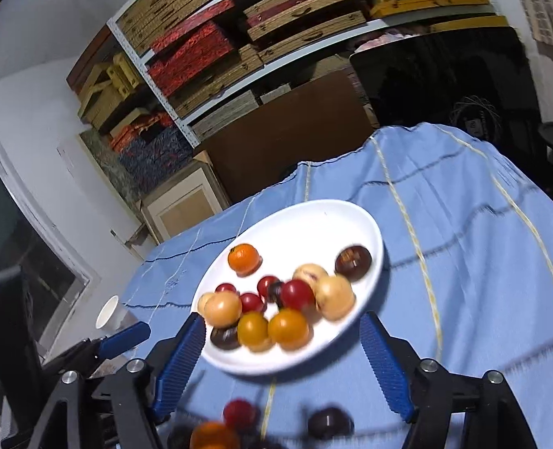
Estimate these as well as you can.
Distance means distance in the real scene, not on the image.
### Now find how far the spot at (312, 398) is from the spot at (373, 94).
Approximately 110.7 centimeters.

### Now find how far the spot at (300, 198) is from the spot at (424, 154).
Approximately 23.8 centimeters.

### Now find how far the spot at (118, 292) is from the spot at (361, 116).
Approximately 164.6 centimeters.

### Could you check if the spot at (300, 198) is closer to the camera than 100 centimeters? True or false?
True

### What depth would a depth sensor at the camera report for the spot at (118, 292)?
I'd say 127.1 centimeters.

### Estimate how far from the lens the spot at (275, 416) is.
It's 17.5 centimeters away.

